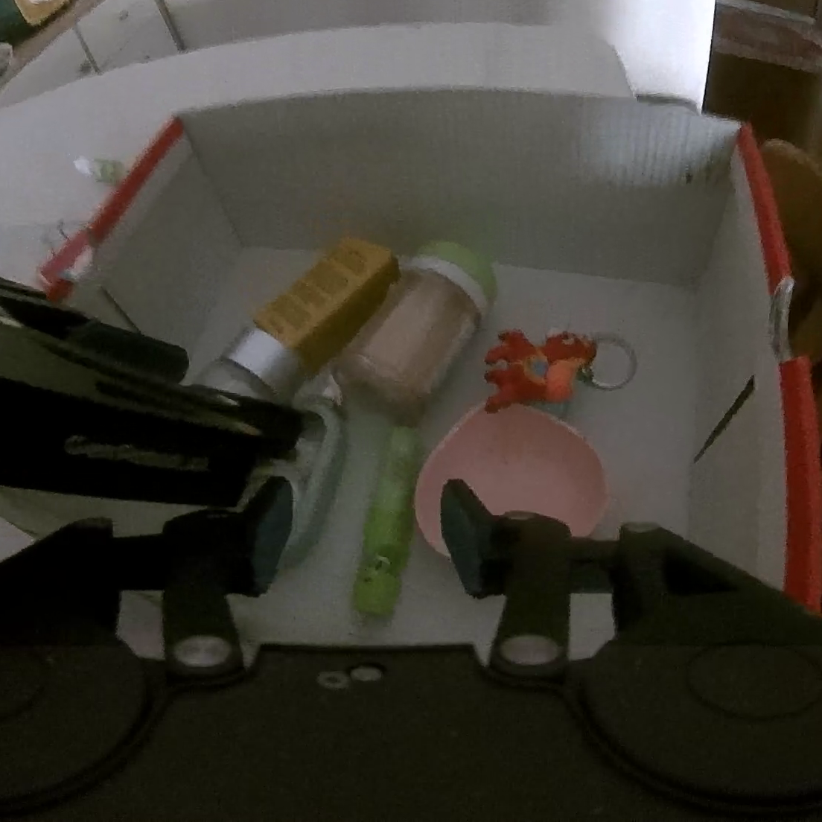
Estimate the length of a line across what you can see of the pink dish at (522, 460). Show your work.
True size ~ 7.1 cm
Edges: (416, 485), (600, 462)
Size in pixels = sqrt((600 - 416)**2 + (485 - 462)**2) = 185 px
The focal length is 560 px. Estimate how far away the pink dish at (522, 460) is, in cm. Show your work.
Distance = focal length * true size / size in pixels = 560 * 7.1 / 185 = 21.5 cm
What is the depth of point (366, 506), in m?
0.230
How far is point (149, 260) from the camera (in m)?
0.251
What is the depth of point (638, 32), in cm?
89.7
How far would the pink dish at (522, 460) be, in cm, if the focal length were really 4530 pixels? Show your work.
Distance = focal length * true size / size in pixels = 4530 * 7.1 / 185 = 173.9 cm
